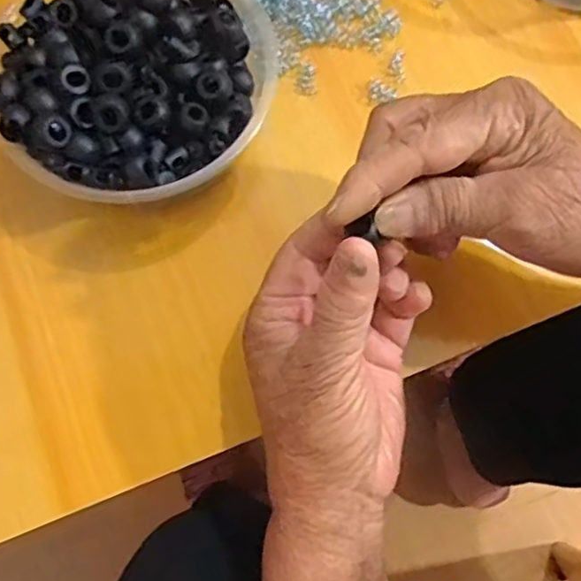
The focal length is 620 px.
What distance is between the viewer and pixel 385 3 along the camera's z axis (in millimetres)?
376

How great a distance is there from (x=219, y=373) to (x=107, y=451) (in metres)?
0.07

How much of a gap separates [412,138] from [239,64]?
13.8 centimetres

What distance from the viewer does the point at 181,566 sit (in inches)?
13.00

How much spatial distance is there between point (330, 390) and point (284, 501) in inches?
2.10

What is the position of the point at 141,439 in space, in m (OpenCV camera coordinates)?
(-0.074, 0.075, 0.313)

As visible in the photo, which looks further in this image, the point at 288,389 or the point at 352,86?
the point at 352,86

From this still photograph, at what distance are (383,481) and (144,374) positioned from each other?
0.13 meters

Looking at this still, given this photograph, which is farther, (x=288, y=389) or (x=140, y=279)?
(x=140, y=279)

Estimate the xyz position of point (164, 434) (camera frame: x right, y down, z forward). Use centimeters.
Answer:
(-6.3, 7.2, 31.4)

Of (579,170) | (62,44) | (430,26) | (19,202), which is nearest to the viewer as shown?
(579,170)

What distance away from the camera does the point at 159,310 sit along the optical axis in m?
0.33

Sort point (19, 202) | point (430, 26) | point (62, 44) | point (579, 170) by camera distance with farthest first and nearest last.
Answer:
point (430, 26) > point (19, 202) > point (62, 44) > point (579, 170)

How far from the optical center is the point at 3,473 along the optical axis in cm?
30.9

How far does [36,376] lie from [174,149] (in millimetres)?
137

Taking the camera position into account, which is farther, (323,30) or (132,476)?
(323,30)

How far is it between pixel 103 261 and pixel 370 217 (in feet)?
0.53

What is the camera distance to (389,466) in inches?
10.78

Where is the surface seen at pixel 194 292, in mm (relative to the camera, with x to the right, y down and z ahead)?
(-51, 1, 331)

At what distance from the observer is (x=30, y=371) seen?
32.2 centimetres

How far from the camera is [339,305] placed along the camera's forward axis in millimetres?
245

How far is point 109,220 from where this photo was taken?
34.0 centimetres

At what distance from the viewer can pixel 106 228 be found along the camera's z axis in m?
0.34
